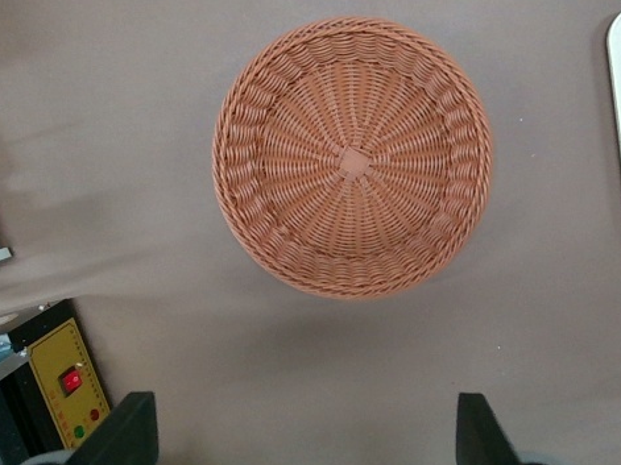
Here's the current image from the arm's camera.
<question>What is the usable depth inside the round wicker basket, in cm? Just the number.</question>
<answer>4.3</answer>
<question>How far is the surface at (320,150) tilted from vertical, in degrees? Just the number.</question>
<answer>87</answer>
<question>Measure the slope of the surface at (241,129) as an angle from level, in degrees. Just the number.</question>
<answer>57</answer>
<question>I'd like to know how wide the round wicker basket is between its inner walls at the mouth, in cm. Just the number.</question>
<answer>27.1</answer>
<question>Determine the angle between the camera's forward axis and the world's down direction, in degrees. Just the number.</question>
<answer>12</answer>
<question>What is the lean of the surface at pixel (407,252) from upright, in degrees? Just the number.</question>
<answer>40</answer>
